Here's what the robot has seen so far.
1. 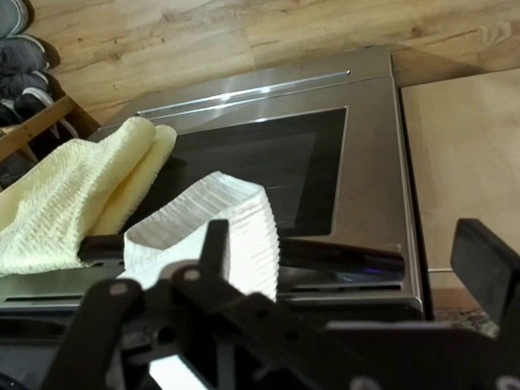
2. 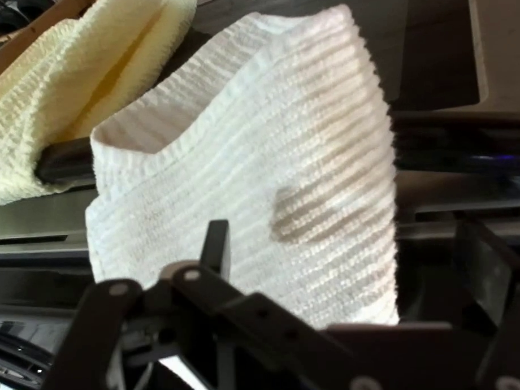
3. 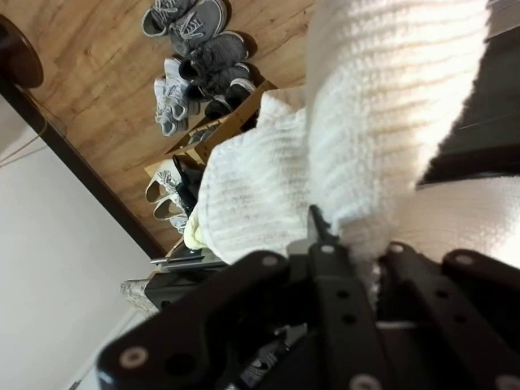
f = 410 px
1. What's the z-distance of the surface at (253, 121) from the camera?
56.1 in
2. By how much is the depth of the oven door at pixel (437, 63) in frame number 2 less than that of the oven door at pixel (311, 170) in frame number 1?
13.2 in
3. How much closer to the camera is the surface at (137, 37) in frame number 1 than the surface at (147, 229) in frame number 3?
58.6 in
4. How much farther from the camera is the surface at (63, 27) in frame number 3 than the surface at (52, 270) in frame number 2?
59.4 in
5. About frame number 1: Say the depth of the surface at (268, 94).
38.9 in
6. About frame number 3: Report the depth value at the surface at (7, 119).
90.8 in
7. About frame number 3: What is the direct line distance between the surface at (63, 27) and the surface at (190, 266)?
64.4 in
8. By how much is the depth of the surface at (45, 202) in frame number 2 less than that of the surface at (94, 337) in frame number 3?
77.9 in
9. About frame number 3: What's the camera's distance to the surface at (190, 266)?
26.6 in
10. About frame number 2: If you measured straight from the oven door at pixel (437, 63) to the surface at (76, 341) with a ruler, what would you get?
11.1 in
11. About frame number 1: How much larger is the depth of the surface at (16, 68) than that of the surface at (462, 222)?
46.2 in
